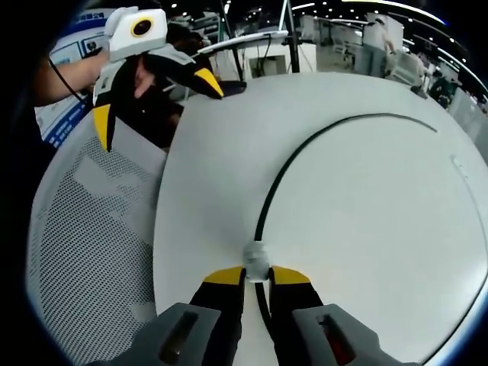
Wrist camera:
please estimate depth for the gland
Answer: The camera is separated from the gland by 10.6cm.
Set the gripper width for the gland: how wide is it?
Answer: The estimated width of the gland is 1.7cm.
